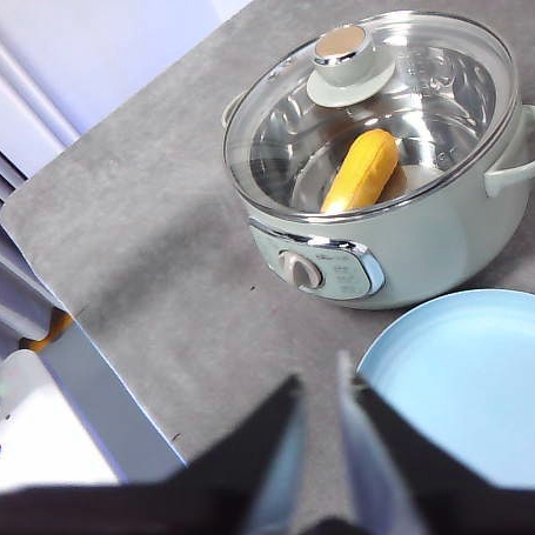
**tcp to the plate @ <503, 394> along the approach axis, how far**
0.218 m

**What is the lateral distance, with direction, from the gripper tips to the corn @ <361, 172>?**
Right by 0.032 m

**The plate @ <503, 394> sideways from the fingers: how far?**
Right by 0.131 m

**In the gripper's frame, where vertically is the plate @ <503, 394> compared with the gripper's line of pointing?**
Down by 0.147 m

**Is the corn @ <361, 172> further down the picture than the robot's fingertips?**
No

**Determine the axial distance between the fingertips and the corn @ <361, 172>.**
0.351 m

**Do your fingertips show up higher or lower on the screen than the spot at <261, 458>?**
Higher

